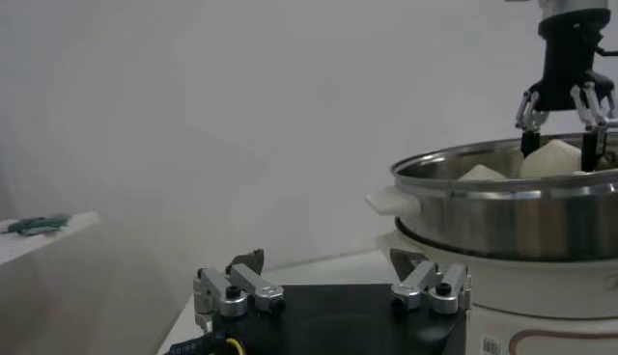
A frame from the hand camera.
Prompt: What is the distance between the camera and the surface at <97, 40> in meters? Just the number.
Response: 0.622

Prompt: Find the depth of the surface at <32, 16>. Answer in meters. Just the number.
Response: 0.608

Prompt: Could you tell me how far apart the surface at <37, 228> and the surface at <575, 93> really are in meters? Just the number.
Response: 0.741

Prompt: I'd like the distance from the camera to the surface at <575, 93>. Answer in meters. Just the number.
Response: 0.383

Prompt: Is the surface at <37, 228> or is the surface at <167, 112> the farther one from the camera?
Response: surface at <167, 112>

